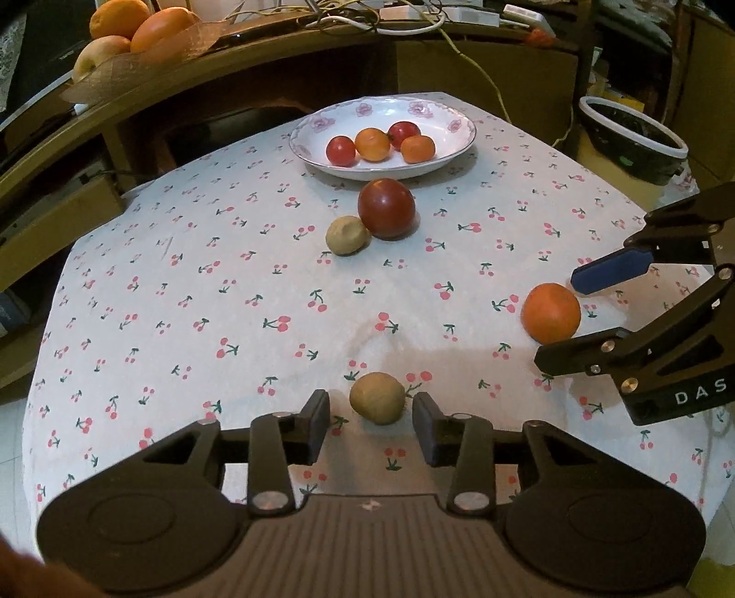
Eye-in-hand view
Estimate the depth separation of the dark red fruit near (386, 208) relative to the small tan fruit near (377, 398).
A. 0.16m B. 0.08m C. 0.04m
B
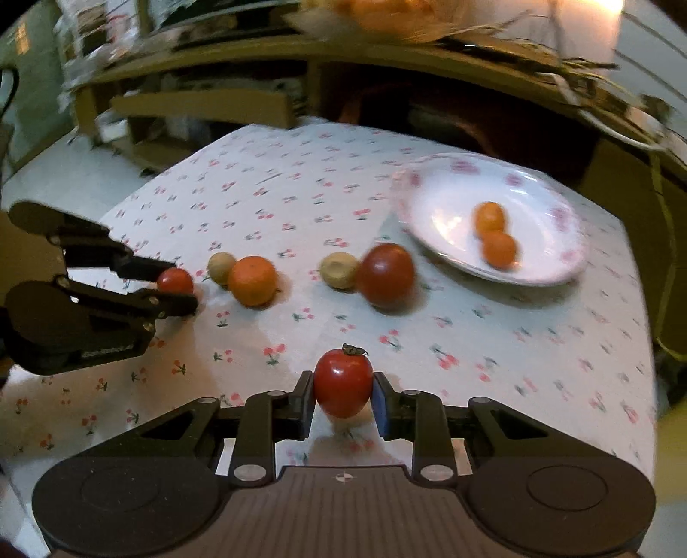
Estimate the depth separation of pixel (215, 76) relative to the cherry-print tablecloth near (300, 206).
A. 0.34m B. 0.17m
B
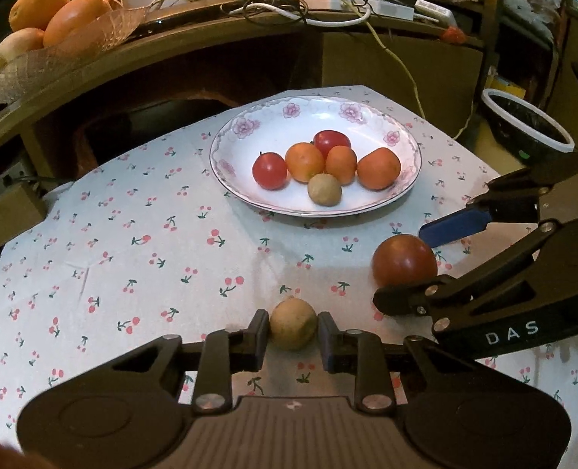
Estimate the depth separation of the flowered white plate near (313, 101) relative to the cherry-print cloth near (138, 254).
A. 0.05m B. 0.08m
B
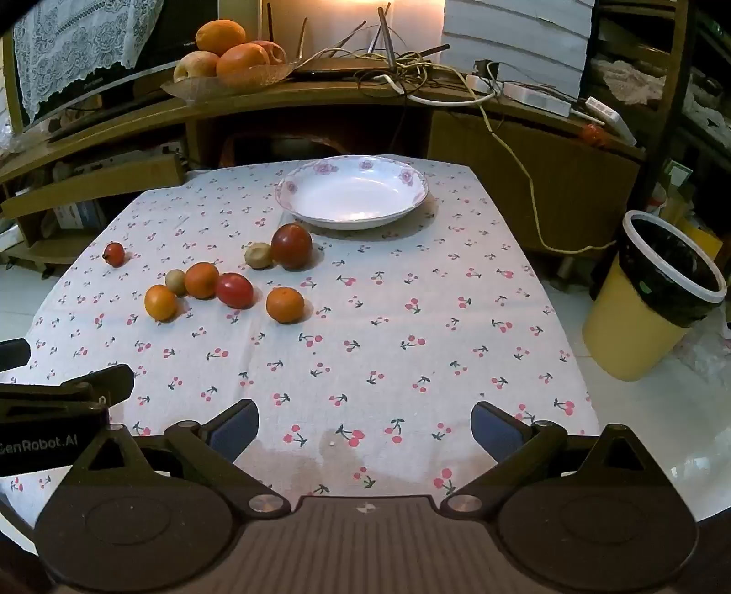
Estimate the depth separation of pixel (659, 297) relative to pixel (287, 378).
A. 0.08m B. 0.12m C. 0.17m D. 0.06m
C
